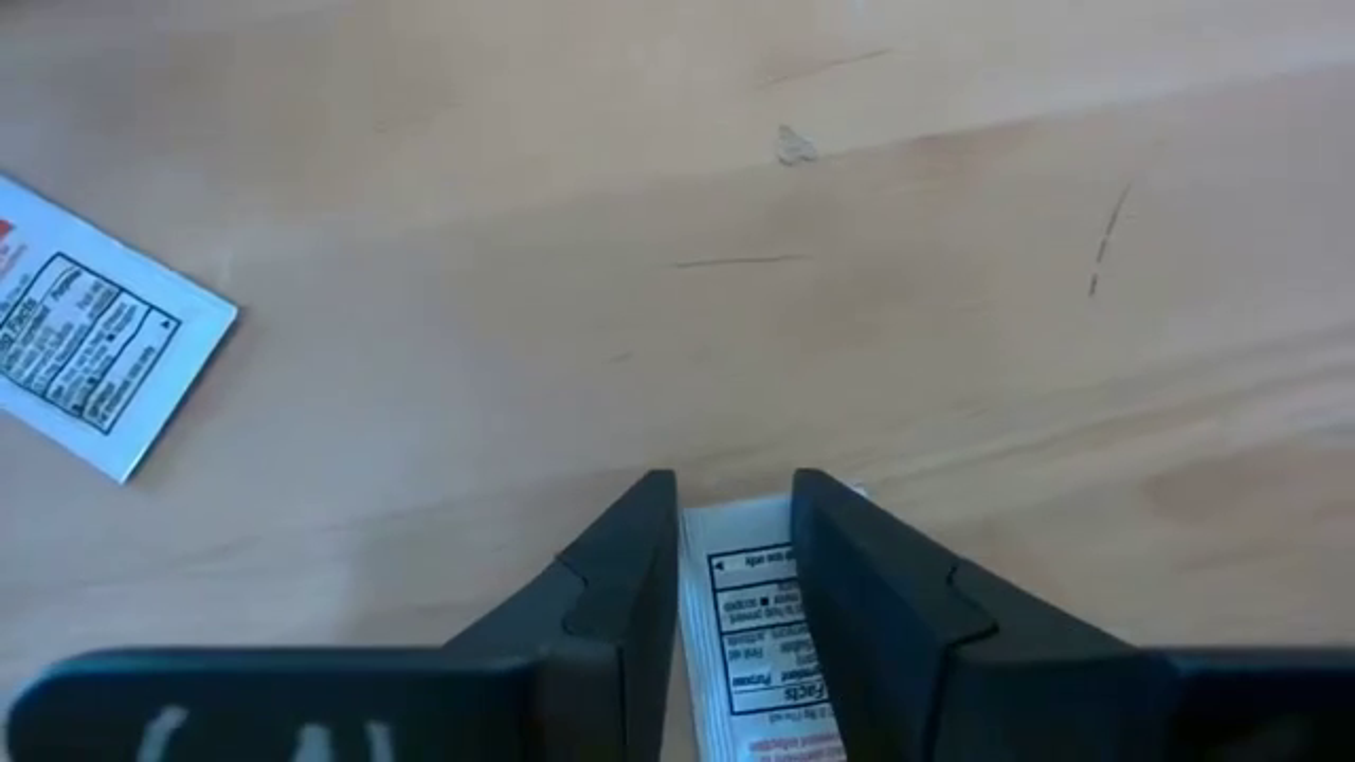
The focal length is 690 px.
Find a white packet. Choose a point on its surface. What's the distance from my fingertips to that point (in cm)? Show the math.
Where the fingertips would meet: pixel (746, 506), depth: about 11.0 cm
White packet: pixel (111, 327), depth: about 10.5 cm
Ahead = object depth - fingertip depth = 10.5 - 11.0 = -0.5 cm
Right of the fingertips: about -9.8 cm
Down from the fingertips: about -2.8 cm
Straight-line distance = sqrt(ahead^2 + right^2 + down^2) = sqrt((-0.5)^2 + (-9.8)^2 + (-2.8)^2) = 10.2 cm
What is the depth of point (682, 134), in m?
0.108
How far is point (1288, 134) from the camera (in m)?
0.108
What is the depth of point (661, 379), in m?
0.104
